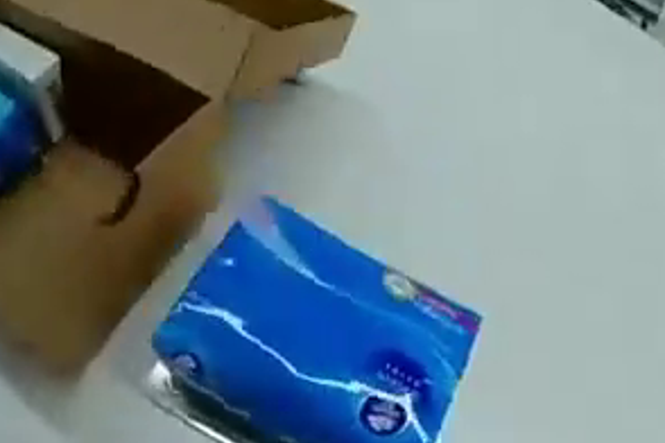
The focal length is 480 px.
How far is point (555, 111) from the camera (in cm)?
45.9
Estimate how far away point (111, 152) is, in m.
0.304
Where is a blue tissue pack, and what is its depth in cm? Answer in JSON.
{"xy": [322, 353], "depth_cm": 19.7}
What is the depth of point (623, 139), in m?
0.474
